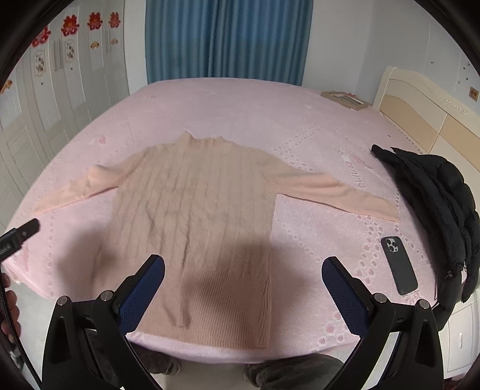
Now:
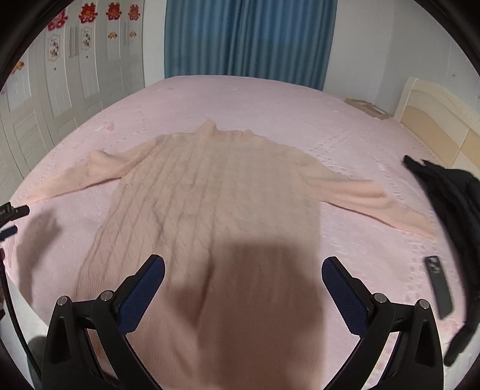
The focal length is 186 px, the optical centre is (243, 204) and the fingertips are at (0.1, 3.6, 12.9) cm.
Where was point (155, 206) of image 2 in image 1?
[147, 207]
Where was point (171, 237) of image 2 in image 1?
[160, 229]
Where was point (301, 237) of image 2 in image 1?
[256, 224]
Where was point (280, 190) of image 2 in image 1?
[242, 187]
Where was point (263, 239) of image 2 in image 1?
[226, 228]
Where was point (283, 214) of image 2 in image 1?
[244, 207]
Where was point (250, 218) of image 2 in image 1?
[218, 211]
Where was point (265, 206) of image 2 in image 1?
[230, 202]
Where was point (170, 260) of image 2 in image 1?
[160, 245]
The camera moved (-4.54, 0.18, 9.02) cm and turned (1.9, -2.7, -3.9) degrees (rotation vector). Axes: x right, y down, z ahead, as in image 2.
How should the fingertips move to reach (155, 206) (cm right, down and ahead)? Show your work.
Same point in image 1: (147, 207)
Lens distortion: small
Without the rotation = (147, 207) rotated by (-1.9, 2.7, 3.9) degrees = (158, 207)
Shift in x = 158 - 155 = 3 px, too small to triangulate
Depth ~ 27.0 cm
Right of the camera ~ -13.9 cm
Down from the camera ~ 0.4 cm
Offset = (right, down, depth) - fingertips = (-13.9, 0.4, 27.0) - (0.1, 3.6, 12.9) = (-14.0, -3.2, 14.1) cm
Would closing now pinch that exact spot? no
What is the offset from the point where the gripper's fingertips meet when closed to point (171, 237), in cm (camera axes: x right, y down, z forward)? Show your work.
Same point in image 1: (160, 229)
Lens distortion: small
Without the rotation = (160, 229) rotated by (-1.9, 2.7, 3.9) degrees = (168, 229)
Shift in y = 229 - 237 = -8 px, too small to triangulate
Depth ~ 23.4 cm
Right of the camera ~ -9.8 cm
Down from the camera ~ 4.5 cm
Offset = (right, down, depth) - fingertips = (-9.8, 4.5, 23.4) - (0.1, 3.6, 12.9) = (-9.9, 0.9, 10.5) cm
Would closing now pinch that exact spot? no
